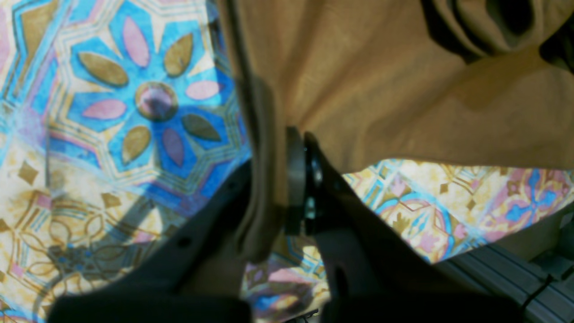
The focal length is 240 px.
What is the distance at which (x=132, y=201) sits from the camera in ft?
0.391

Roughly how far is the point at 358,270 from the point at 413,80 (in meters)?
0.113

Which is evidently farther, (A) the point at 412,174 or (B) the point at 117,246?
(A) the point at 412,174

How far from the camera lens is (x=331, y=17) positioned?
0.114 metres

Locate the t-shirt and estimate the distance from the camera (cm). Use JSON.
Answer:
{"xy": [404, 89], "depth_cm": 13.4}

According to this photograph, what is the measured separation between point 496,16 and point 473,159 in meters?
0.085

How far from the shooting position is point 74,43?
9.6 centimetres

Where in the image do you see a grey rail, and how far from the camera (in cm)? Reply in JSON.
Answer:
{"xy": [494, 268], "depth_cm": 27.7}

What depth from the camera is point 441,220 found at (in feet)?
0.596

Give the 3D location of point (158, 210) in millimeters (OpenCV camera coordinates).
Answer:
(-68, 24, 124)

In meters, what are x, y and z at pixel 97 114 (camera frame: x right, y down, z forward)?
(-0.084, -0.022, 0.105)

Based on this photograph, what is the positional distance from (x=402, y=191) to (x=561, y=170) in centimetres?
15.5

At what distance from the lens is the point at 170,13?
0.102m

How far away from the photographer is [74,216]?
114mm

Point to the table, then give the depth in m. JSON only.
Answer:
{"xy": [112, 134], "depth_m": 0.109}

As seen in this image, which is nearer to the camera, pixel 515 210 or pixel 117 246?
pixel 117 246

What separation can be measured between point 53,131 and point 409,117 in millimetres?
175

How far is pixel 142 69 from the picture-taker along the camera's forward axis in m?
0.105

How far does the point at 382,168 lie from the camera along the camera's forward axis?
0.150 metres

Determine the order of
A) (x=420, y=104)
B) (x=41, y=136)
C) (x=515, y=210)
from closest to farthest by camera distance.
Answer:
(x=41, y=136)
(x=420, y=104)
(x=515, y=210)
